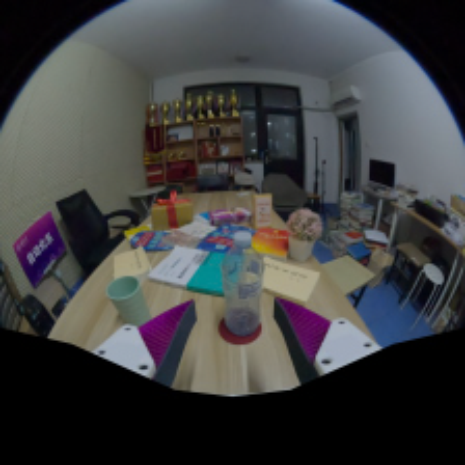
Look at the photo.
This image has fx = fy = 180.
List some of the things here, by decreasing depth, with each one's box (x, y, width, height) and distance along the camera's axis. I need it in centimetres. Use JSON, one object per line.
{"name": "gold trophy", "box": [145, 102, 13, 25], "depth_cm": 262.2}
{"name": "black office chair", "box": [197, 174, 31, 19], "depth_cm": 243.2}
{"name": "white book", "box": [363, 230, 25, 15], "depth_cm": 152.7}
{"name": "black office chair", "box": [56, 189, 83, 87], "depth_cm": 121.5}
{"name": "gold gift box", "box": [152, 201, 41, 29], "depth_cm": 81.1}
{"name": "white book", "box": [149, 247, 59, 42], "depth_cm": 54.5}
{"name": "teal book", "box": [187, 251, 37, 46], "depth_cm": 48.1}
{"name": "green cup", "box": [106, 276, 46, 50], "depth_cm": 34.9}
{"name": "red round coaster", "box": [218, 320, 44, 25], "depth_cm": 31.6}
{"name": "clear plastic bottle", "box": [222, 230, 42, 106], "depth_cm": 27.0}

